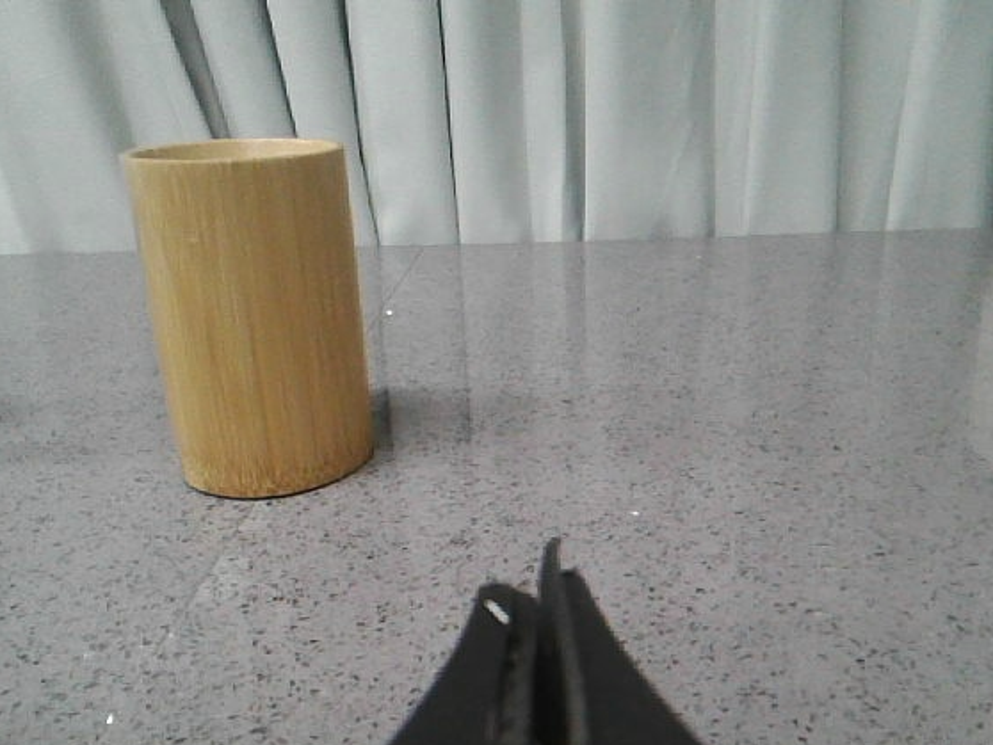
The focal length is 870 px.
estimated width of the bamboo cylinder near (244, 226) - 0.076m
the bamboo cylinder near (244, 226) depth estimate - 0.309m
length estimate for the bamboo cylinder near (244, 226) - 0.149m
